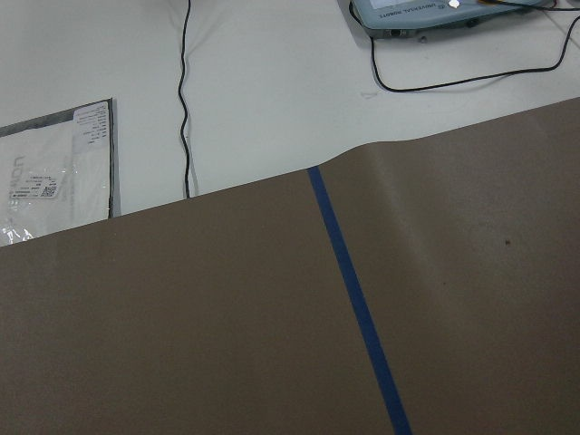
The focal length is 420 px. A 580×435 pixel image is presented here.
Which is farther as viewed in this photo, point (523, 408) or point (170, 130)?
point (170, 130)

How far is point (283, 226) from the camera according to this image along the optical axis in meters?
0.346

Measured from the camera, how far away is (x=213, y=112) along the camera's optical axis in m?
0.576

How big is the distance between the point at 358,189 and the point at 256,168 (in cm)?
19.5

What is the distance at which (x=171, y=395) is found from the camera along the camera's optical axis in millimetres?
288

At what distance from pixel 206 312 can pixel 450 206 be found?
0.685 ft

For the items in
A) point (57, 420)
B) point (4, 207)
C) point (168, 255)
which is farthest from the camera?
point (4, 207)

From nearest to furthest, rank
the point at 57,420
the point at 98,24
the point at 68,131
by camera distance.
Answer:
the point at 57,420 → the point at 68,131 → the point at 98,24

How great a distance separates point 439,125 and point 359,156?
0.206 m

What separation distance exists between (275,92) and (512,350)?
436mm

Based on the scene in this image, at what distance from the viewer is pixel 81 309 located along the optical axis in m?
0.330

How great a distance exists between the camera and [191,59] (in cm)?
63.8

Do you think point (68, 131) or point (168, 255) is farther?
point (68, 131)

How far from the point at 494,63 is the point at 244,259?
45.5 centimetres

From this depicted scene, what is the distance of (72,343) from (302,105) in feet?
1.292

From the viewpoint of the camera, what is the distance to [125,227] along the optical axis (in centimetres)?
36.5

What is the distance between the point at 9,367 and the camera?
312 mm

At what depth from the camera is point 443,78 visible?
561mm

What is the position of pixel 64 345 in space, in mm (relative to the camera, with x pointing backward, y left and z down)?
(-316, 169, 94)

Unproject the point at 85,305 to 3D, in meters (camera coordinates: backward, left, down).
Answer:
(-0.331, 0.161, 0.067)

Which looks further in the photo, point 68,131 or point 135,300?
point 68,131

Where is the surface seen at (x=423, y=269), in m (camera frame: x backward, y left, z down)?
(-0.311, -0.098, 0.037)

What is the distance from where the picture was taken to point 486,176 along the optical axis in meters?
0.348
